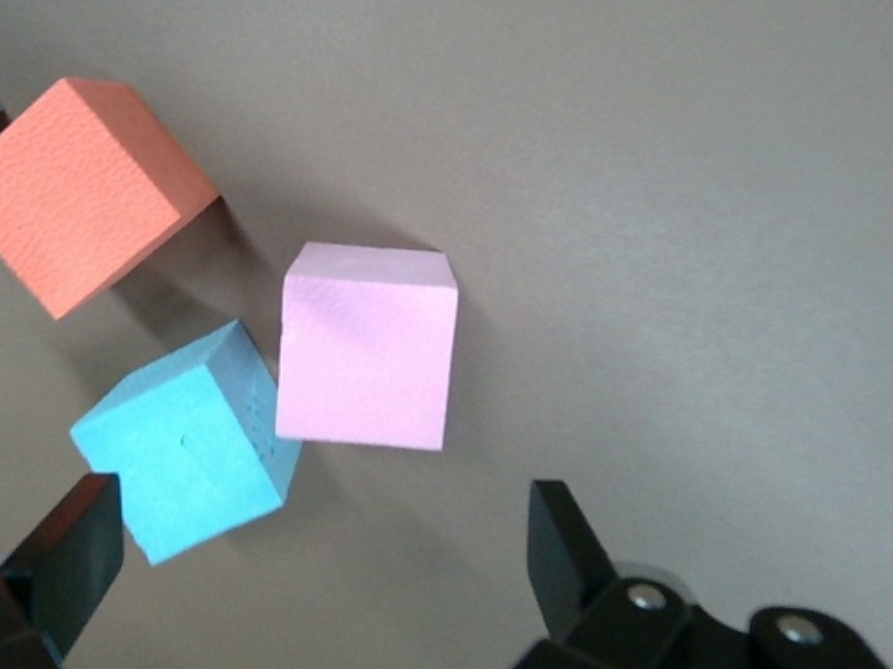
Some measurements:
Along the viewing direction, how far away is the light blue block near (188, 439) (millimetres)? 252 millimetres.
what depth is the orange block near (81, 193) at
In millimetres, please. 233 millimetres.
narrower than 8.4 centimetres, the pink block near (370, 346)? Yes.
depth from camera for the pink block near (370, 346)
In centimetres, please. 23.9 centimetres.
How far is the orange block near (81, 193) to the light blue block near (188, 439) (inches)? 3.8 inches.
